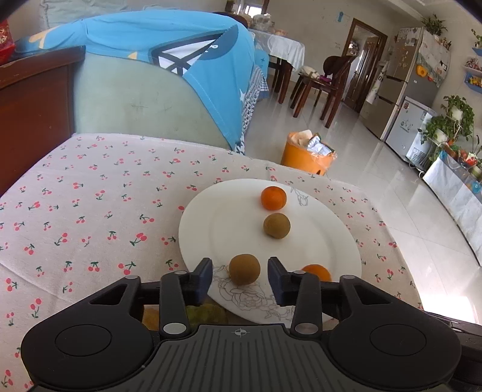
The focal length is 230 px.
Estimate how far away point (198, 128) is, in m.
0.341
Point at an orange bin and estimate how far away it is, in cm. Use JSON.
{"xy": [307, 154], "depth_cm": 71.5}
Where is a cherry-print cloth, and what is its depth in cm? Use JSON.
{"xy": [90, 193], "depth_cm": 23.0}
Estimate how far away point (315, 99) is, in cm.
284.6
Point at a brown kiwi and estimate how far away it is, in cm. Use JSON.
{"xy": [244, 269], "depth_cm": 17.9}
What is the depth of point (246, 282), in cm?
18.3
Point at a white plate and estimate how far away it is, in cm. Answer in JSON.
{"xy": [211, 217], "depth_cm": 24.3}
